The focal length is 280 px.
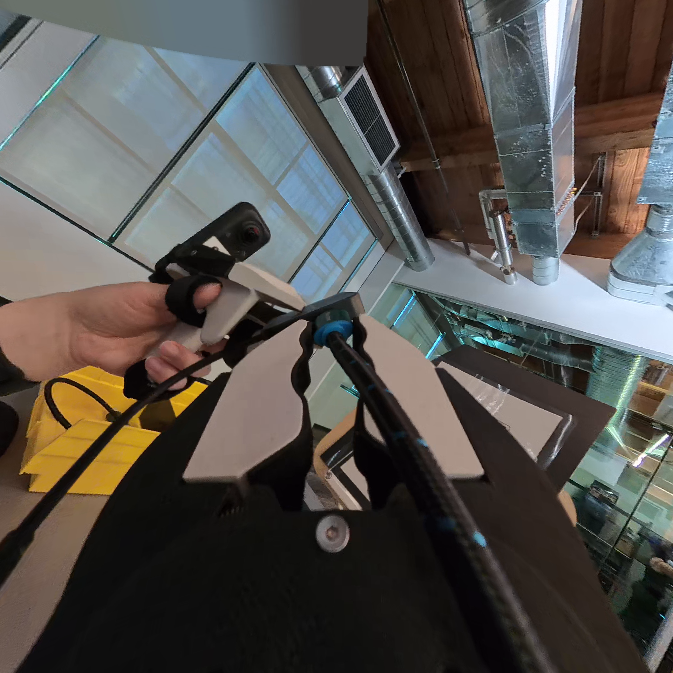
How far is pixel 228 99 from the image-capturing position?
8.091ft

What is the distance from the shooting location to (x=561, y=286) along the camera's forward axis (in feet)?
8.657

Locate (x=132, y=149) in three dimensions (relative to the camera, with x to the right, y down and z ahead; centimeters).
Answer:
(-159.7, -146.5, 220.8)

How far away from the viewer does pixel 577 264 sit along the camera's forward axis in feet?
8.687

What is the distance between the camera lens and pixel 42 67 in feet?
5.859

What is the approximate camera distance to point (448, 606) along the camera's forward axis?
1.65 inches

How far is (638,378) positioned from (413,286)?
2.770m

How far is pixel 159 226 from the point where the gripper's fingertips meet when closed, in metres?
2.954

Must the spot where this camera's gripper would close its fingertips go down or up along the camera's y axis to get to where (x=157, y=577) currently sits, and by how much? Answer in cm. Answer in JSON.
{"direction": "down", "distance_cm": 4.5}

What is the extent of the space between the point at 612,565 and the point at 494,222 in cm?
514.3

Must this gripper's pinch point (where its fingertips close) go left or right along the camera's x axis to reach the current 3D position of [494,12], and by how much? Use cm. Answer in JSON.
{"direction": "right", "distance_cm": 71.2}

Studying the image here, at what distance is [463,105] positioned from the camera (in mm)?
2422

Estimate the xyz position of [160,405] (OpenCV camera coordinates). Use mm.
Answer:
(-308, 121, 493)

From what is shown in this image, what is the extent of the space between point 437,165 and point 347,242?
145.9 centimetres

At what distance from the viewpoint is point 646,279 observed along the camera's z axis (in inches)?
80.56

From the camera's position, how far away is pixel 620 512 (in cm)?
426.2

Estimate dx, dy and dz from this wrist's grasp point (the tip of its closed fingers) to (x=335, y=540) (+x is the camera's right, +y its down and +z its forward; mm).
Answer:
(1, 44, -93)

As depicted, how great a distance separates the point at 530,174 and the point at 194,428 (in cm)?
245.3

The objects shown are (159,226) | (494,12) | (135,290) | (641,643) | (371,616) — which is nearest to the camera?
(371,616)

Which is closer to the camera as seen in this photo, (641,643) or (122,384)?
(122,384)

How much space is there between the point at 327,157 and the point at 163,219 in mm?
1810

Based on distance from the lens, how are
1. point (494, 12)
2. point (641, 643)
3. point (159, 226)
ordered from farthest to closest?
point (641, 643) → point (159, 226) → point (494, 12)

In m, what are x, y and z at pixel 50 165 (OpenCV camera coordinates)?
(-2.001, -1.197, 1.975)

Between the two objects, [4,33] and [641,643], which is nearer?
[4,33]

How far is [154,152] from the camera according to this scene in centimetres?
229.3

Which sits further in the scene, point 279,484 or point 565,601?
point 279,484

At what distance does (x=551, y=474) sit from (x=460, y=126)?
125.13 inches
